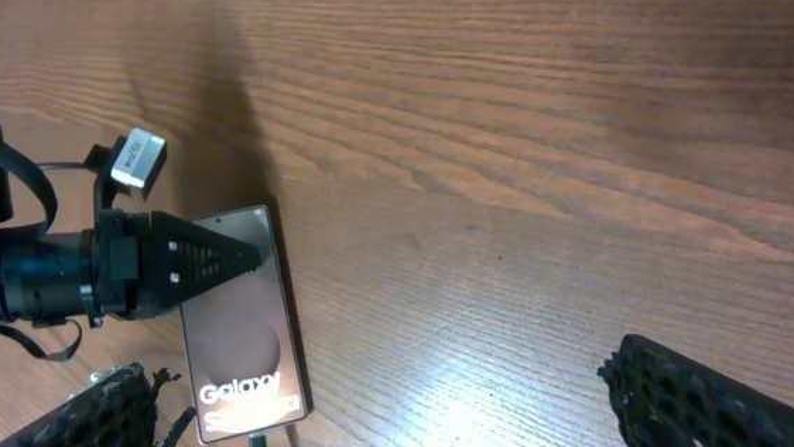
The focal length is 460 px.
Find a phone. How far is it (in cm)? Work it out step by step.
Location: (236, 320)
Opposite edges: (184, 332), (289, 316)
Size in pixels = sqrt((289 - 184)^2 + (332 - 316)^2) = 106 px
Actual size: about 8.5 cm
Depth = focal length * actual size / size in pixels = 460 * 8.5 / 106 = 36.9 cm
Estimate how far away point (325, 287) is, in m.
0.336
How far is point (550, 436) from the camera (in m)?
0.255
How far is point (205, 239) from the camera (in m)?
0.313
